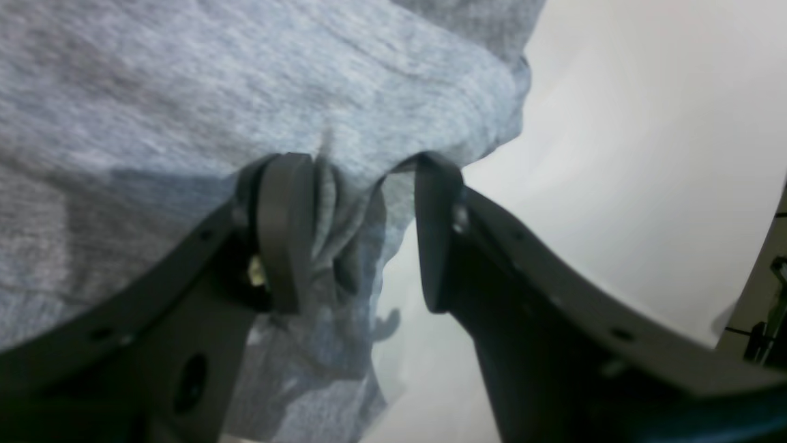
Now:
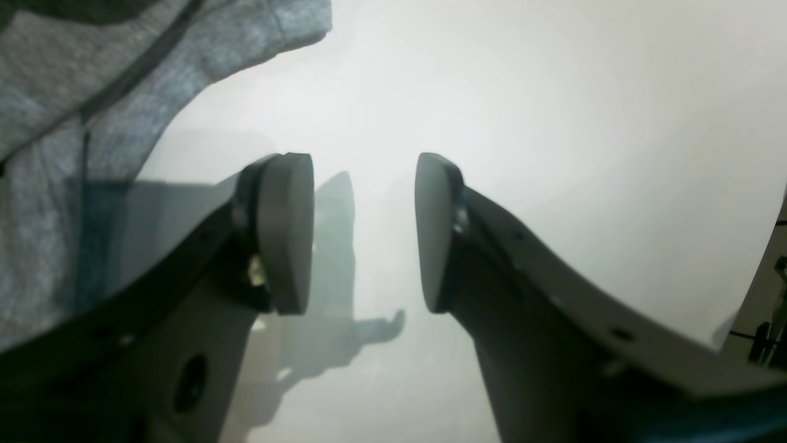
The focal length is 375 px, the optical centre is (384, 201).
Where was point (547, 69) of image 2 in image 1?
[541, 71]
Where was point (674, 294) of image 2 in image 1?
[671, 290]
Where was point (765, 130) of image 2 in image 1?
[758, 127]
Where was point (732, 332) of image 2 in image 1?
[728, 328]
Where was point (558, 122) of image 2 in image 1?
[553, 123]
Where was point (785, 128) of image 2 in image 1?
[778, 125]
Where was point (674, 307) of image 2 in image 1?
[670, 302]
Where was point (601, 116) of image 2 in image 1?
[595, 116]
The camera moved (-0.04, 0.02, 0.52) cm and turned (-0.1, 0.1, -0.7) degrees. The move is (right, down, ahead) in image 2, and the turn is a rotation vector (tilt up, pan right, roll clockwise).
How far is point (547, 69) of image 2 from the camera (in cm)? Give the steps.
Same point in image 1: (541, 71)
Lens distortion: small
With the camera's turn undone = (541, 71) rotated by (0.1, -0.1, 0.7) degrees = (542, 72)
Parallax in x = 542 - 547 = -5 px, too small to triangulate
Depth ≈ 19.7 cm
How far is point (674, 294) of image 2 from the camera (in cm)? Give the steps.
Same point in image 1: (671, 290)
Lens distortion: small
With the camera's turn undone = (671, 290) rotated by (0.1, -0.1, 0.7) degrees = (669, 293)
Parallax in x = 669 - 674 = -5 px, too small to triangulate
Depth ≈ 29.1 cm
